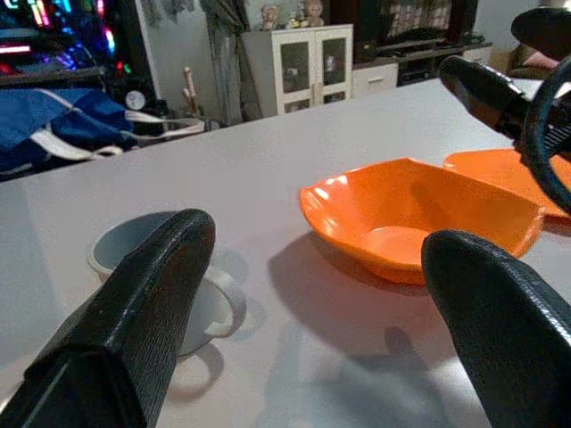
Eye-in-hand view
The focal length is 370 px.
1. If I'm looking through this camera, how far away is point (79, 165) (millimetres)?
630 mm
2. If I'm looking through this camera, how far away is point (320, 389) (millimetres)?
231 mm
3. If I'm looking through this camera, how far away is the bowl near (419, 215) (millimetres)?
380 mm
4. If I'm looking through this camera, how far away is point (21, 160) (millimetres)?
655 mm
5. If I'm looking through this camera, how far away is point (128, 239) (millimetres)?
274 mm
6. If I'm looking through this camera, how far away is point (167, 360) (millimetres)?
75 mm
